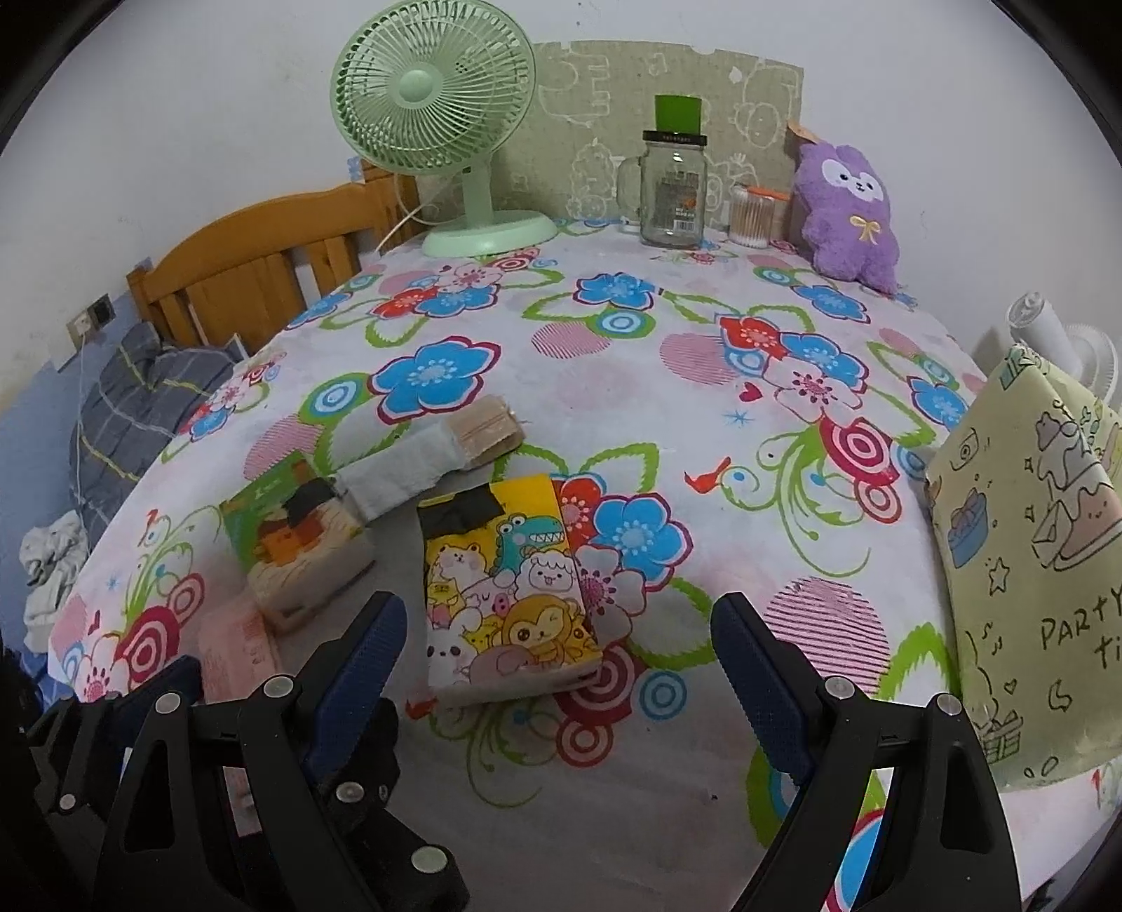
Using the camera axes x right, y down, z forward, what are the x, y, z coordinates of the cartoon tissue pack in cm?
(-1.5, 3.2, 12.6)
